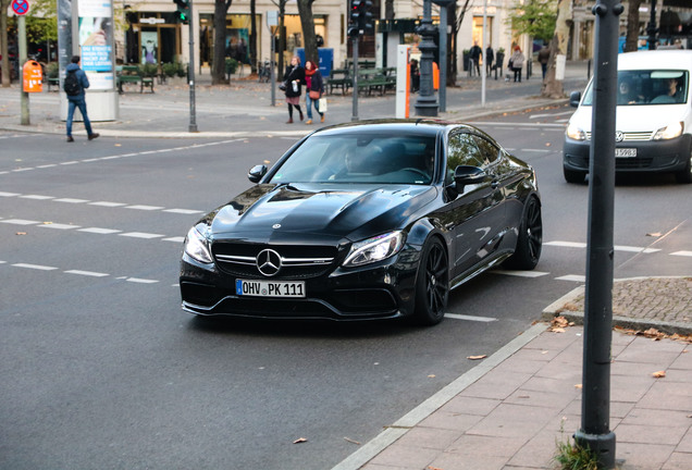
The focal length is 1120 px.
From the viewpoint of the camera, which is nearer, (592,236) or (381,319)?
(592,236)

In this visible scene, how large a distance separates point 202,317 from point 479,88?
1654 inches

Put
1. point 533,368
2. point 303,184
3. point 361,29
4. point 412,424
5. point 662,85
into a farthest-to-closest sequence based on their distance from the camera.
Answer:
1. point 361,29
2. point 662,85
3. point 303,184
4. point 533,368
5. point 412,424

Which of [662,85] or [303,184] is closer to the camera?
[303,184]

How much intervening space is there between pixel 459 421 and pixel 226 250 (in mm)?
2680

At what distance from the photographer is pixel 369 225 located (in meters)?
7.95

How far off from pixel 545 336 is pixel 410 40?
1773 inches

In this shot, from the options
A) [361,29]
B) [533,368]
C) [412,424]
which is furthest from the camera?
[361,29]

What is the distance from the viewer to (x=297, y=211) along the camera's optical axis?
8.18 m

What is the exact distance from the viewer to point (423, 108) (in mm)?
30797

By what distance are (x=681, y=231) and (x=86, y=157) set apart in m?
13.5

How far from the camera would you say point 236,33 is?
6962 cm

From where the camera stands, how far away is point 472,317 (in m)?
8.67

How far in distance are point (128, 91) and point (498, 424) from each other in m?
41.3

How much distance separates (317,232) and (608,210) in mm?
3238

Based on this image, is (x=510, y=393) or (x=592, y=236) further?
(x=510, y=393)

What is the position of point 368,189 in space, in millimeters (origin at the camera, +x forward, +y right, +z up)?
(8742, 174, 352)

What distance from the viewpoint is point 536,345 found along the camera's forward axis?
24.6ft

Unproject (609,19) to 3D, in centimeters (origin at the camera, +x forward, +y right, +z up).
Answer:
(475, 112, 91)

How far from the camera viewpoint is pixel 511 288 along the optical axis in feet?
31.9

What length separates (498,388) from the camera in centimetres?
649

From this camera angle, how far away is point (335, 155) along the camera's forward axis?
9.45 m

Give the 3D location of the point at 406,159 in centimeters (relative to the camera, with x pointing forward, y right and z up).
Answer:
(927, 50, 62)
